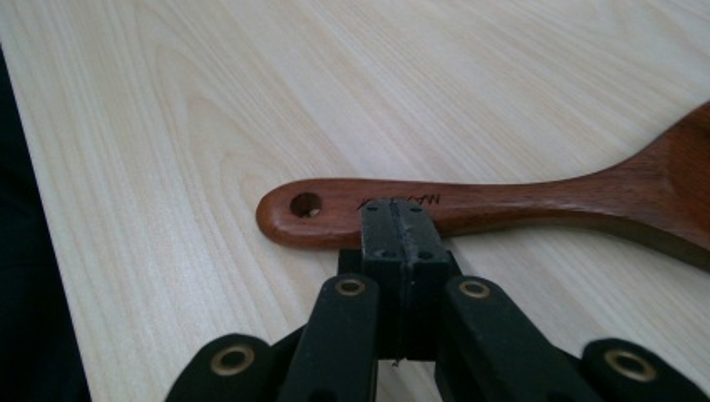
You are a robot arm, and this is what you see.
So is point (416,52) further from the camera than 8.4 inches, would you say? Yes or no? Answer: no
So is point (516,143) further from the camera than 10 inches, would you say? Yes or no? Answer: no
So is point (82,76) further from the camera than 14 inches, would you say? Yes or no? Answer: no
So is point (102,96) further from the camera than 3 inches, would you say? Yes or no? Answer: yes
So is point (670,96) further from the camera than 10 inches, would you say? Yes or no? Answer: no
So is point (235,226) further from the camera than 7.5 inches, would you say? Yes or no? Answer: no
